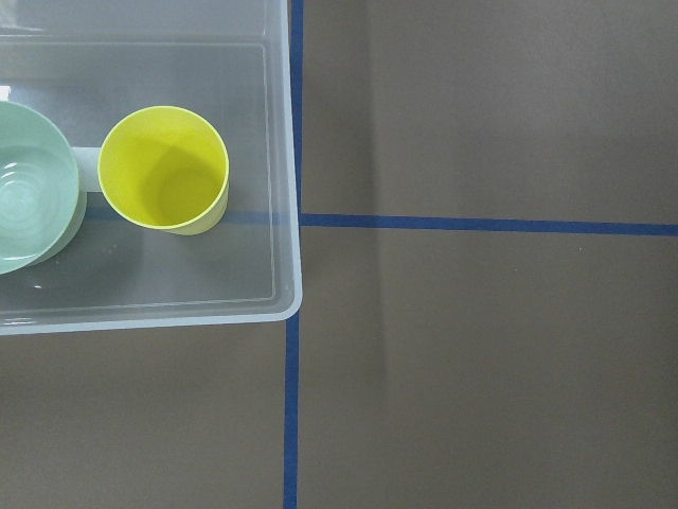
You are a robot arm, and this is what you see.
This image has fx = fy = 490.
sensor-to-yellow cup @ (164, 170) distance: 37 centimetres
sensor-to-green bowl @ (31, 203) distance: 36 centimetres
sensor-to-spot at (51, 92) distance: 38 centimetres
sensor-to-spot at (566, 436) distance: 39 centimetres
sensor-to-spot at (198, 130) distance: 32 centimetres
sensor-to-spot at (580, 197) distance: 42 centimetres
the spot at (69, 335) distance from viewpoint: 36 centimetres
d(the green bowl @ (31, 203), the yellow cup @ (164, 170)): 10 centimetres
